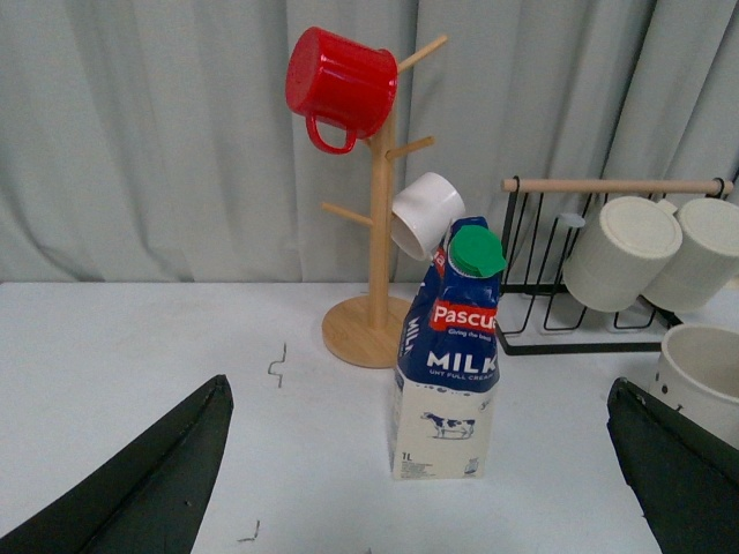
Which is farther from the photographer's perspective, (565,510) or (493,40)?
(493,40)

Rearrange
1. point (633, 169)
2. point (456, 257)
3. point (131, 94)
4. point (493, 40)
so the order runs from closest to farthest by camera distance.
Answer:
point (456, 257), point (493, 40), point (131, 94), point (633, 169)

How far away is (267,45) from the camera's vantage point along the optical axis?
1.480ft

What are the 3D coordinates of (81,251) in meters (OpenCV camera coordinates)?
(-0.369, -0.043, 0.586)

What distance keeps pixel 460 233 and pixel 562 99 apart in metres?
0.317

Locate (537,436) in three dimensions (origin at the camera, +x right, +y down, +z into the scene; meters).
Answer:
(0.149, 0.135, 0.408)

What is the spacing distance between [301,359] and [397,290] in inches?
7.06

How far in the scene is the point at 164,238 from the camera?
57.5 centimetres

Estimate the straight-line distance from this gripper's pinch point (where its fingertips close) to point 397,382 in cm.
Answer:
23.1

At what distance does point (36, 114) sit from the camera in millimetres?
471

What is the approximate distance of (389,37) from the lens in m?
0.445

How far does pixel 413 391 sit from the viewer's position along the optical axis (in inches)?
12.25

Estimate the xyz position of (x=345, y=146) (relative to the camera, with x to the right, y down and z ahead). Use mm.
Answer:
(-20, -116, 387)

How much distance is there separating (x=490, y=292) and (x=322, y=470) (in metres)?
0.212

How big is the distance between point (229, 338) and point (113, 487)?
0.476m

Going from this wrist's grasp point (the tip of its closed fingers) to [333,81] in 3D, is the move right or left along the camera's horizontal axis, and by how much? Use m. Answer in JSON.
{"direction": "left", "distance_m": 0.036}

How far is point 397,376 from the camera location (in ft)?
1.071

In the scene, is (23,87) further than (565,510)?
Yes

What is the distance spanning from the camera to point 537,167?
1.787 feet

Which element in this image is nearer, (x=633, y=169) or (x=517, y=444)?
(x=517, y=444)

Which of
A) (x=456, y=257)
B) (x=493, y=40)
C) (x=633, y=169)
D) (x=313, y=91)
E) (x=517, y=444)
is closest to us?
(x=456, y=257)

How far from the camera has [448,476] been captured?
0.365m

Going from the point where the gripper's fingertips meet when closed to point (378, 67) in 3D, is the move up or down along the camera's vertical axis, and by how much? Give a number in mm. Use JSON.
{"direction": "up", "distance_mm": 192}

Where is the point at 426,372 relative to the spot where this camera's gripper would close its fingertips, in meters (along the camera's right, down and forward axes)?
(0.028, 0.035, 0.196)

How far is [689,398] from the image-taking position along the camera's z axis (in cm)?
34.0

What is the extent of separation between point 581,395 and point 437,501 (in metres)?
0.198

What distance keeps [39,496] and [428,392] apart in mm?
312
